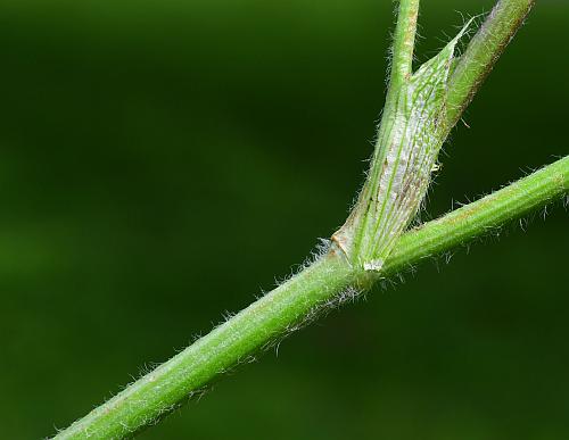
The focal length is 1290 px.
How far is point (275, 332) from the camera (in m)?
0.067
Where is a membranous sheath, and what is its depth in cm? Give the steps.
Pixel: (398, 164)
Edges: (360, 266), (467, 25)
Size in the image = sqrt((467 - 360)^2 + (266 - 25)^2) = 264 px
True size: about 1.4 cm
Distance from the camera = focal length * true size / size in the image = 1290 * 1.4 / 264 = 6.8 cm
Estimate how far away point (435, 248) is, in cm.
6.8
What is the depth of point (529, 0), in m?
0.067
